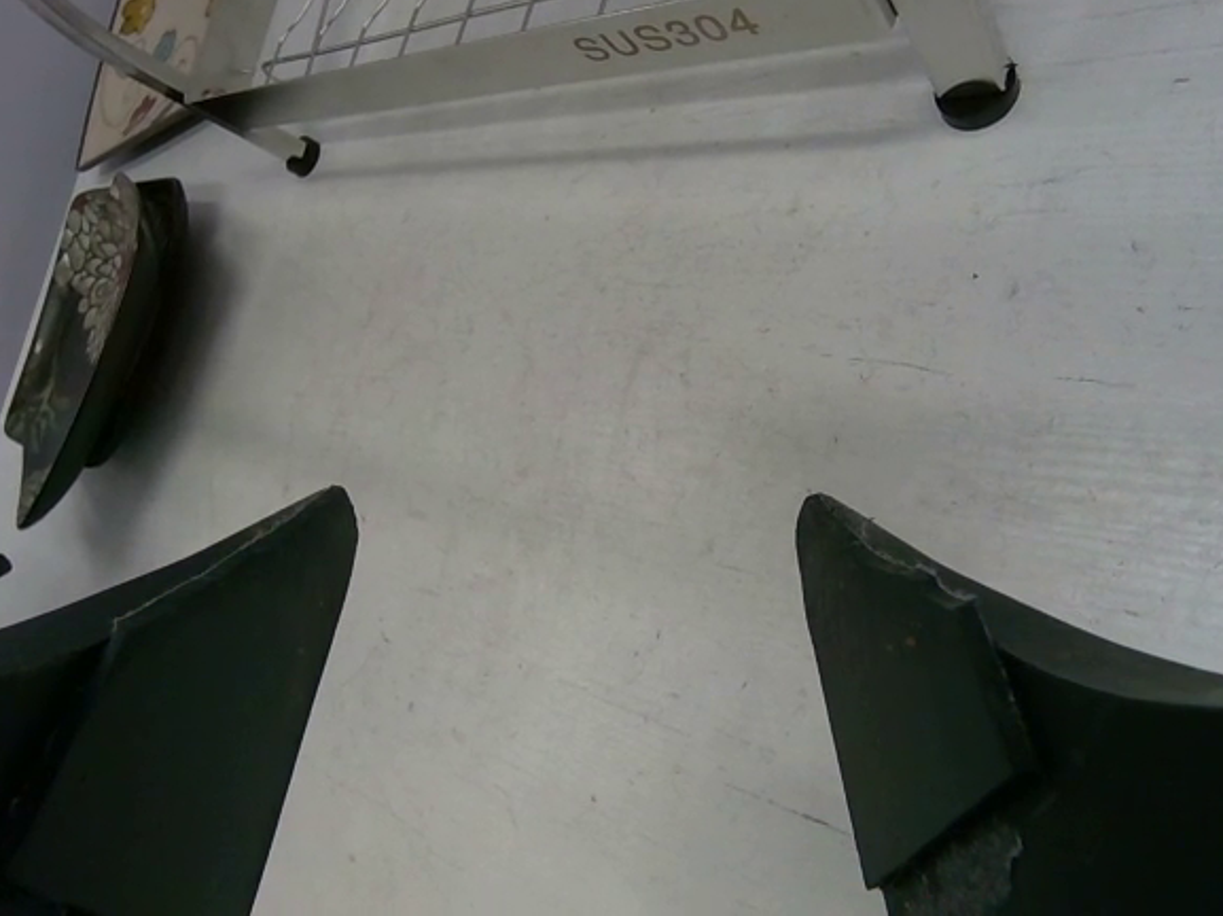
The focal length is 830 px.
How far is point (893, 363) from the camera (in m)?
0.249
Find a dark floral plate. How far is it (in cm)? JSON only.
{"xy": [115, 232], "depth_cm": 57.2}
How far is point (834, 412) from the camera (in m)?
0.257
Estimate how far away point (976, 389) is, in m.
0.233
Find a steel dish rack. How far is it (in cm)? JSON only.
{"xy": [365, 5], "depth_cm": 48.8}
